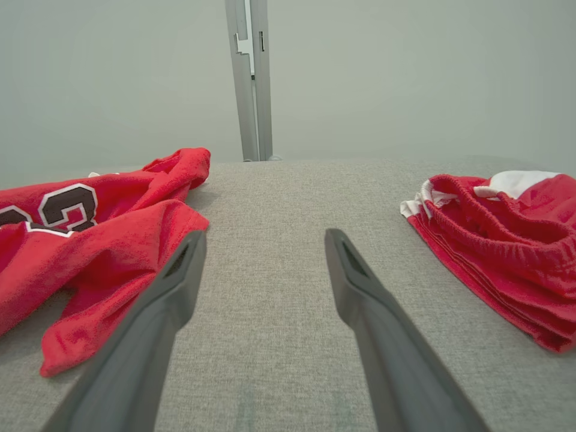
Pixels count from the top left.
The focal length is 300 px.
> Compare the depth of pixel (423,114) and the garment @ (20,257). Which is farther?
1) pixel (423,114)
2) the garment @ (20,257)
1) pixel (423,114)
> Am I right that pixel (389,20) is closer to the camera than pixel (351,172), or not?
1) No
2) Yes
1) No
> For this image, determine the depth of pixel (125,205).
1) 15 cm
2) 25 cm
2) 25 cm
